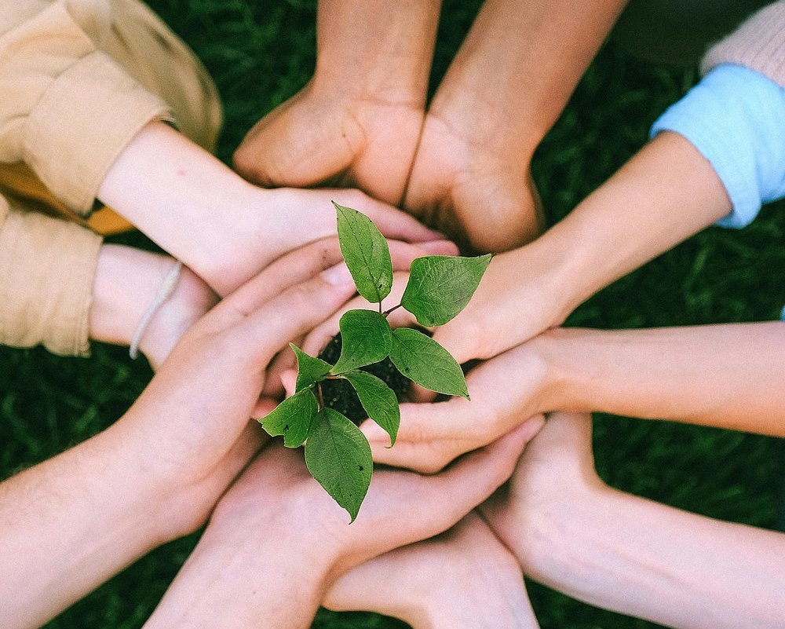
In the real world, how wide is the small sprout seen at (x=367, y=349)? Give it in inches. 4.1
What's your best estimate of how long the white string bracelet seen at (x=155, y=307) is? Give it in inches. 2.7
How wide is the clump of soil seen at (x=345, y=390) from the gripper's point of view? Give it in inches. 1.9
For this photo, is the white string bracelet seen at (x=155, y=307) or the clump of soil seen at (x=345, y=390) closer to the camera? clump of soil
